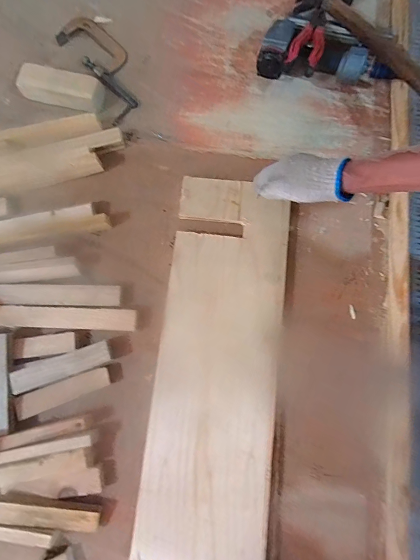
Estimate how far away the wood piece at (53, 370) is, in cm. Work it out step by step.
Edges: (9, 383), (110, 351)
Real span ≈ 17.5 cm
Span in pixels = √((110 - 9)² + (383 - 351)²) = 106 px
Focal length ≈ 300 px
Distance = focal length × real span / span in pixels = 300 × 17.5 / 106 = 49.5 cm
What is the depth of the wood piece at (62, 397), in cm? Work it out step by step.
Edges: (15, 410), (109, 376)
Real span ≈ 16.8 cm
Span in pixels = √((109 - 15)² + (410 - 376)²) = 100 px
Distance = focal length × real span / span in pixels = 300 × 16.8 / 100 = 50.4 cm
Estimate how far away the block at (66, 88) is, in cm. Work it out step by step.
Edges: (16, 79), (105, 98)
Real span ≈ 17.9 cm
Span in pixels = √((105 - 16)² + (98 - 79)²) = 91 px
Distance = focal length × real span / span in pixels = 300 × 17.9 / 91 = 59.0 cm
